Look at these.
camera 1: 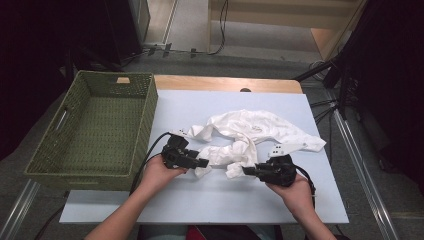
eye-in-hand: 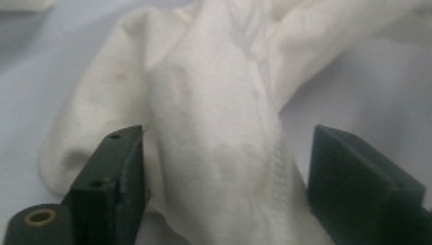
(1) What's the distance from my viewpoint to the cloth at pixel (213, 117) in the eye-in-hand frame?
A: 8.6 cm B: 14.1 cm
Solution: A
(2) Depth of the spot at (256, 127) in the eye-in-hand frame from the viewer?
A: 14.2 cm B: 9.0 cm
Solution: B
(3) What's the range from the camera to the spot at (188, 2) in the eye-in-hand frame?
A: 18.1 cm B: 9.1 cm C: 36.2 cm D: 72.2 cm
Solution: A
